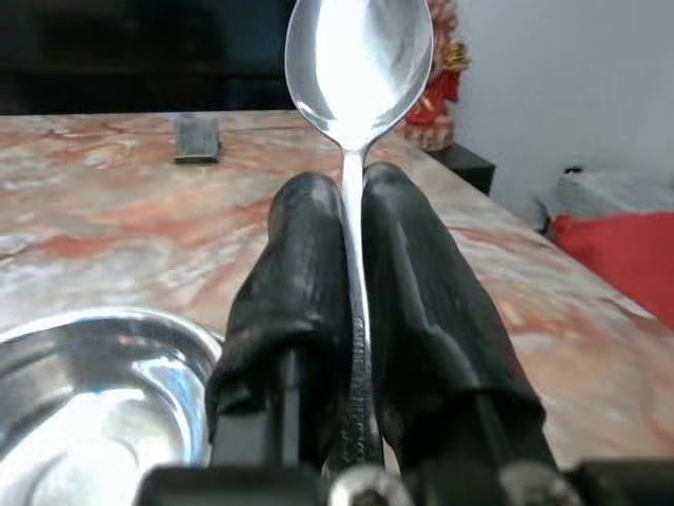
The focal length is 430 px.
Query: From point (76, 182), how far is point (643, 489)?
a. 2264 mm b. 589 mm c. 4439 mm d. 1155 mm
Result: b
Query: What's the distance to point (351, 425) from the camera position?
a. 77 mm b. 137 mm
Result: a
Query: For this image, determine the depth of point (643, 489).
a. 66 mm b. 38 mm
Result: a
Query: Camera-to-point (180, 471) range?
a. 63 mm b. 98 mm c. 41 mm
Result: a
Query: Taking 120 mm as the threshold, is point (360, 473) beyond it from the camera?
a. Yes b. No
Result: b
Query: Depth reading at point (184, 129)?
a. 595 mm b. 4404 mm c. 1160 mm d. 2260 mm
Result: a
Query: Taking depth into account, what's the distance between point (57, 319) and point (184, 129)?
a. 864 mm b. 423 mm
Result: b
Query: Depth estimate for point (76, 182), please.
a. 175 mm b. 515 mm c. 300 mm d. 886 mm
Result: b
